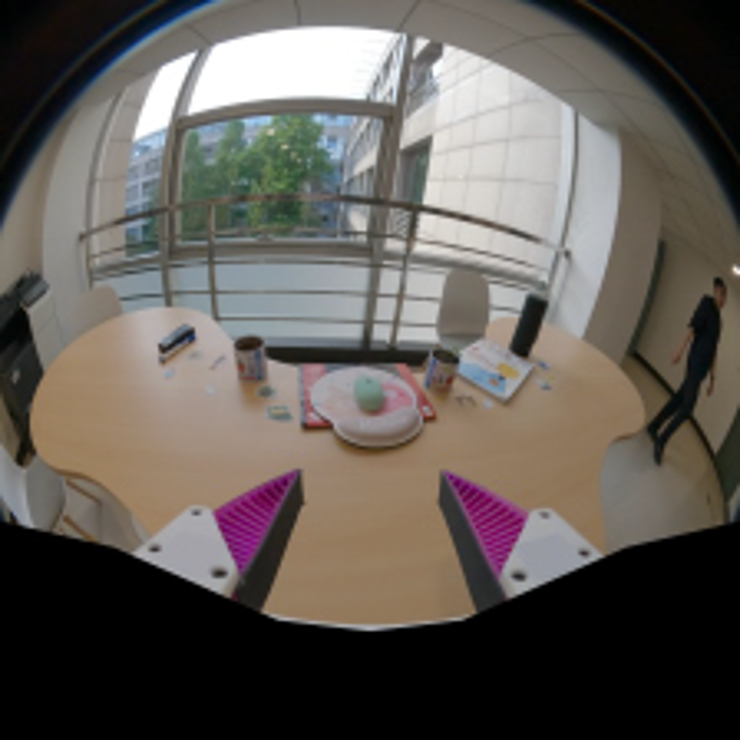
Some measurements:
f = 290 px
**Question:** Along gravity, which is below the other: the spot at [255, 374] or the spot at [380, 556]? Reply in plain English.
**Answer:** Of the spot at [255, 374] and the spot at [380, 556], the spot at [380, 556] is lower.

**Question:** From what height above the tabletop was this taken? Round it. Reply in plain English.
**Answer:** The camera is 40 cm above the tabletop.

